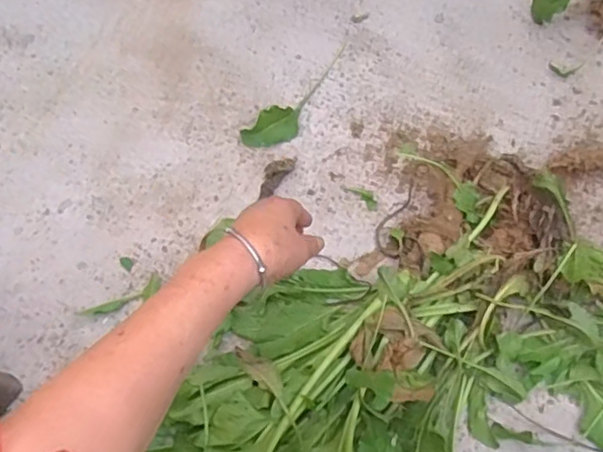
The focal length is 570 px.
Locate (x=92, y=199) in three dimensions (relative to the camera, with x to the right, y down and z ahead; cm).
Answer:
(-29.4, -3.8, 80.5)

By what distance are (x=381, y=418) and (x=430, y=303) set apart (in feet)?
0.499

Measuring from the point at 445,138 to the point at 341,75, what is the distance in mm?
177

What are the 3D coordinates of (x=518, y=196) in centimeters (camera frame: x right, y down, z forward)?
(27.3, -3.7, 71.9)

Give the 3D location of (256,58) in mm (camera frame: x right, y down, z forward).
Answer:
(-67, -249, 845)

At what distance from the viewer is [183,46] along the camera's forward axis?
851 mm

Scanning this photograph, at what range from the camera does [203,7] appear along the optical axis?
34.35 inches

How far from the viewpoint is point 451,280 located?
706 mm

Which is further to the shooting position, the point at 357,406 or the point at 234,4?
the point at 234,4

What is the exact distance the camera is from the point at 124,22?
869 millimetres

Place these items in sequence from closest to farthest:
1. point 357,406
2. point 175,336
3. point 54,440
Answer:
point 54,440
point 175,336
point 357,406

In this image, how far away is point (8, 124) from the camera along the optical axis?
0.840 m

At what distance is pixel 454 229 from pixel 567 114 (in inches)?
10.46

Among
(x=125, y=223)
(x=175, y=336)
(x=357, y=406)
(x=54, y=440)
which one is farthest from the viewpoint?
(x=125, y=223)

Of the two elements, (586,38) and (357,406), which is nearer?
(357,406)

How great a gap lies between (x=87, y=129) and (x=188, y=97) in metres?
0.154

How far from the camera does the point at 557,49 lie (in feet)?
2.730

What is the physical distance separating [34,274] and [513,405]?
65.1cm

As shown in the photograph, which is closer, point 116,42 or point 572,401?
point 572,401

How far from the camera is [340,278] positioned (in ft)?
2.444

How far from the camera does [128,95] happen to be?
835 millimetres

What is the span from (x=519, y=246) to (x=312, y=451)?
357 millimetres

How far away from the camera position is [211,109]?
2.724ft
